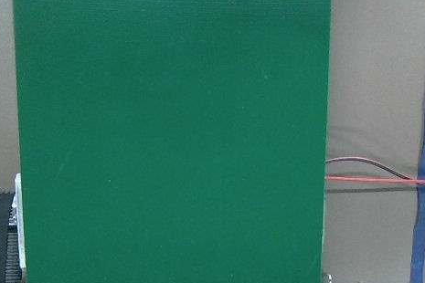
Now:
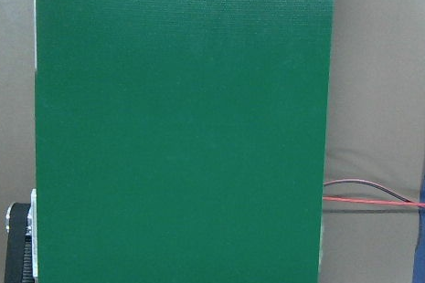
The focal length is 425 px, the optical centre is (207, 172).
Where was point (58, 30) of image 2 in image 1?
[39, 0]
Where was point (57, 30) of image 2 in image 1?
[37, 0]
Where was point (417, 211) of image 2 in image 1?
[415, 188]
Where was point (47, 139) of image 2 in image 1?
[30, 118]
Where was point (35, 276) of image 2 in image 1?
[22, 267]
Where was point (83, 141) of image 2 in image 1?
[70, 120]
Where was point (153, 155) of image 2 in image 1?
[145, 133]
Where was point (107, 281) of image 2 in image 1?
[100, 269]
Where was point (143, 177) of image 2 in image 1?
[135, 157]
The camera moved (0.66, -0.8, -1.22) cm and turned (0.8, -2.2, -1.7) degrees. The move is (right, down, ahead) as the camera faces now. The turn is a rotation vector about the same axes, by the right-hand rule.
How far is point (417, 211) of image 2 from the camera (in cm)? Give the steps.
In image 1: (415, 188)
Lens distortion: small
Corrected for the turn = (415, 188) rotated by (-0.8, 2.2, 1.7) degrees = (435, 201)
Parallax in x = 435 - 417 = 18 px
Pixels from centre = 435 - 207 = 228 px
Depth = (focal length * move right - pixels from centre * move ahead) / parallax = (425 * 0.66 - 228 * (-1.22)) / 18 = (280.5 - (-278.16)) / 18 = 558.66 / 18 = 31.0 cm
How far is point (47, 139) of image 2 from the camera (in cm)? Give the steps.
In image 1: (30, 118)
Lens distortion: small
Corrected for the turn = (30, 118) rotated by (-0.8, 2.2, 1.7) degrees = (51, 120)
Parallax in y = 120 - 139 = -19 px
Pixels from centre = 120 - 172 = -52 px
Depth = (focal length * move down - pixels from centre * move ahead) / parallax = (425 * (-0.8) - (-52) * (-1.22)) / (-19) = (-340 - 63.44) / (-19) = -403.44 / (-19) = 21.2 cm
